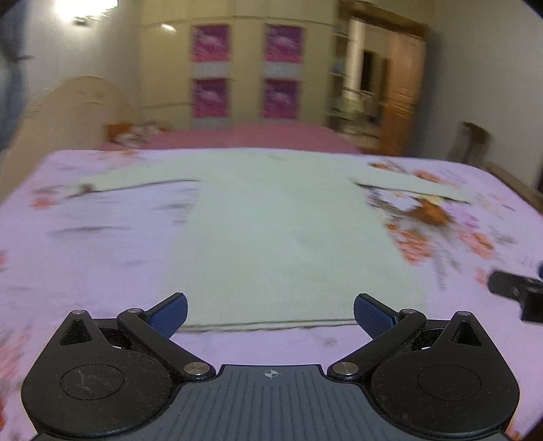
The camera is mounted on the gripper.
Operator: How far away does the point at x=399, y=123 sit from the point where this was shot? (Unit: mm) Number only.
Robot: 2917
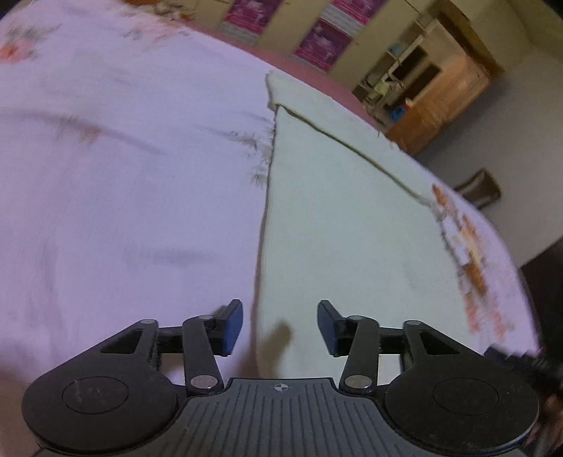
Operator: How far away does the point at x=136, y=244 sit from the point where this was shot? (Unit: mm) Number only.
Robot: 151
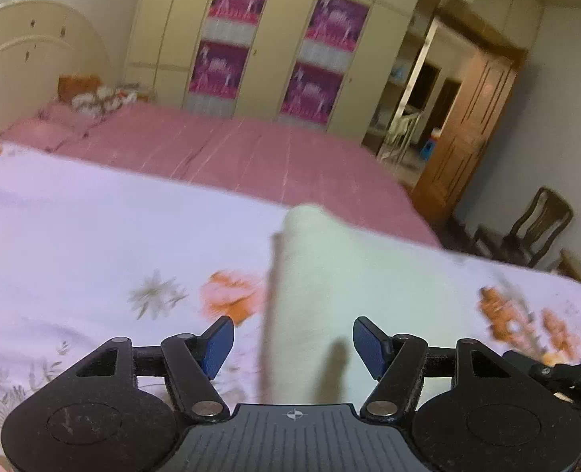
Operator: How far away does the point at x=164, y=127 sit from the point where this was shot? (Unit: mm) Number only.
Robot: 1398
